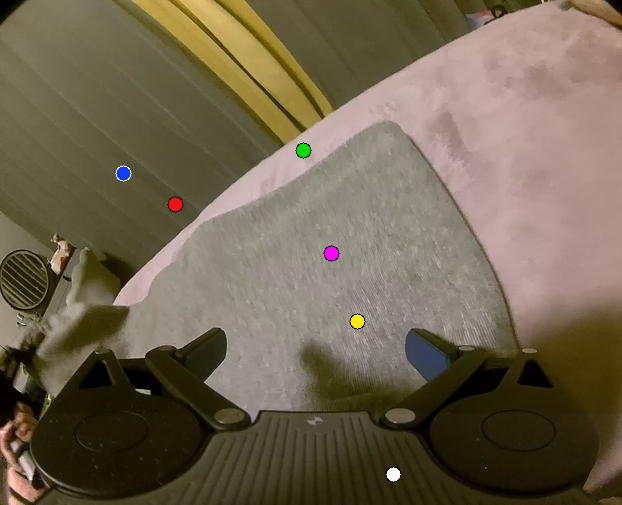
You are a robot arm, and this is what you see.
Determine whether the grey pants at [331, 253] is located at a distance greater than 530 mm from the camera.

no

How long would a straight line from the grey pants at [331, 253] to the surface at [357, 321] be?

approx. 69 mm

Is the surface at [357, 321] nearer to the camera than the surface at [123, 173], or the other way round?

the surface at [357, 321]

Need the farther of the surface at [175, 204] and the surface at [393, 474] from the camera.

the surface at [175, 204]

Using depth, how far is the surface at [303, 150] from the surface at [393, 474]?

approx. 422 mm

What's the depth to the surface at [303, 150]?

approx. 410 mm

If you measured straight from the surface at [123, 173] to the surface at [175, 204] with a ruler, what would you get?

approx. 314 mm

